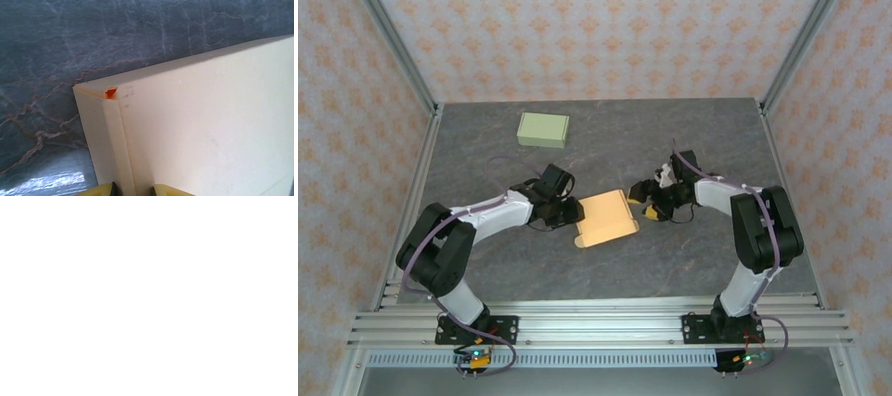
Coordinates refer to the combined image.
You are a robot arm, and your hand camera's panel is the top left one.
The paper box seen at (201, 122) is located 2 in from the end effector's fingertips.
